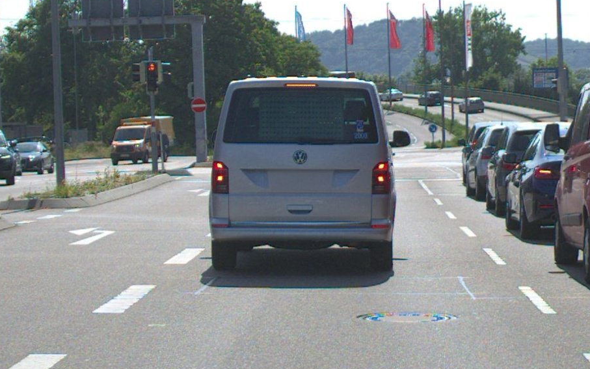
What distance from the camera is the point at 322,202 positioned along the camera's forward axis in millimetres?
21589

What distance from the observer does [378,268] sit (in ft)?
74.7

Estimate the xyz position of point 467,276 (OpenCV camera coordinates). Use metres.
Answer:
(1.69, 0.89, 21.74)

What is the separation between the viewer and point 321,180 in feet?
70.9

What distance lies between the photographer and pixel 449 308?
18.3m

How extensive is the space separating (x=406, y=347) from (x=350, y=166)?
21.8 ft

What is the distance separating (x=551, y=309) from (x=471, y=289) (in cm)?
215

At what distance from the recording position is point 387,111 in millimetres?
21592

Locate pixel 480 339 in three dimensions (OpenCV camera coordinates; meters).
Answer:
(1.29, 1.07, 15.48)

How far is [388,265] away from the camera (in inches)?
884

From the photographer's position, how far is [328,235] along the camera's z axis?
21.5 m

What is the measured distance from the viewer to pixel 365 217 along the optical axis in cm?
2163

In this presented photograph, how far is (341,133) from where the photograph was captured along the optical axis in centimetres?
2175

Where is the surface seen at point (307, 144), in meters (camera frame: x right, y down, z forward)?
(0.12, -0.39, 21.59)

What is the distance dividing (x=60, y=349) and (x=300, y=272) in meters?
7.57
